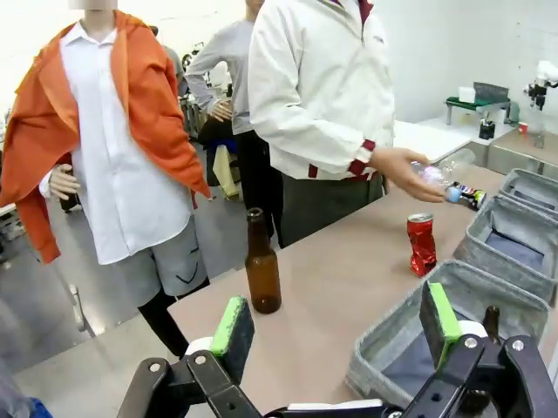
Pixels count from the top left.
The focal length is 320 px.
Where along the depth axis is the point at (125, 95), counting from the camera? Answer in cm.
71.2 centimetres.
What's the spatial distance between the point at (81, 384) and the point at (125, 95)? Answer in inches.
54.1 inches.
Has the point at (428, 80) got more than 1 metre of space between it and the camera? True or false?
True.
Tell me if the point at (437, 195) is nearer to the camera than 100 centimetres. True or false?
True.
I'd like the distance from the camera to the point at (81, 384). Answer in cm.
118.2 centimetres.
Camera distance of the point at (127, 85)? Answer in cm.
70.9 centimetres.
